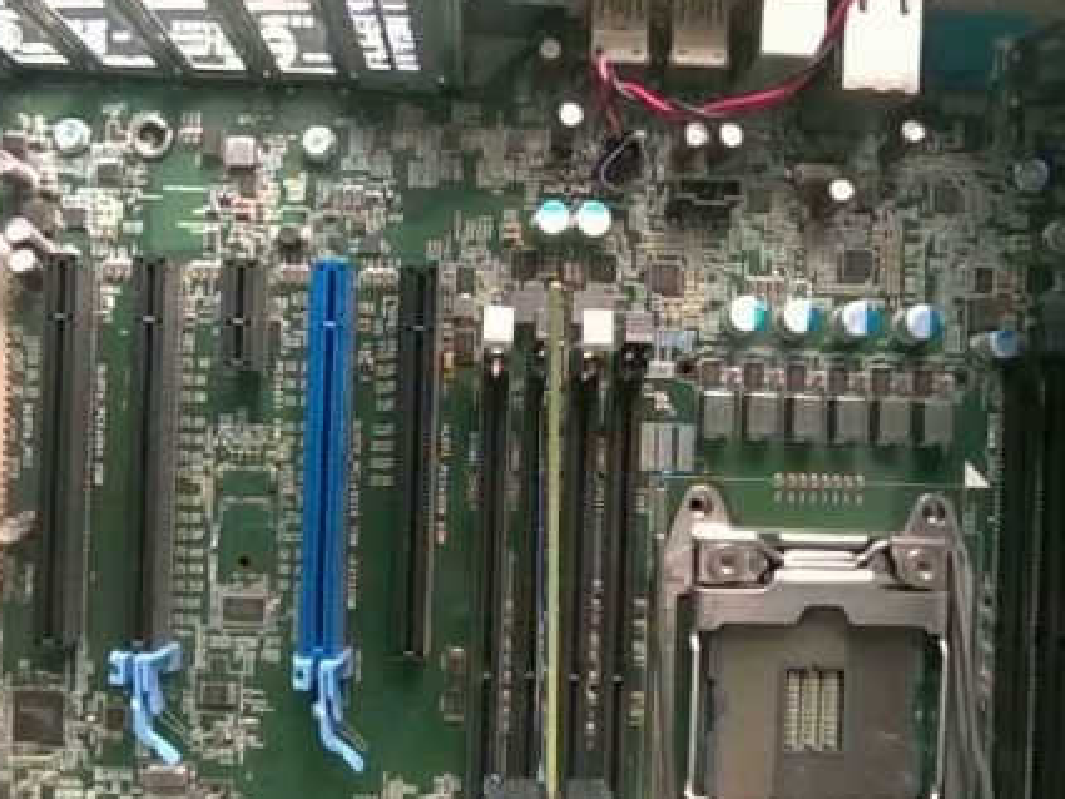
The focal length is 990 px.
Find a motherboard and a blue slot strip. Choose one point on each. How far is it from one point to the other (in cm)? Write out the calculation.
Motherboard: at (362, 462), depth ≈ 23.6 cm
Blue slot strip: at (322, 657), depth ≈ 22.6 cm
Difference across the image ≈ 4.5 cm
Depth difference = 23.6 - 22.6 = 1.0 cm
Straight-line distance = √(difference across the image² + depth difference²) = √(4.5² + 1.0²) = 4.6 cm
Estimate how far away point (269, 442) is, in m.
0.235
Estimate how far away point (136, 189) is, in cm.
23.5
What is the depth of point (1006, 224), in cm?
23.9
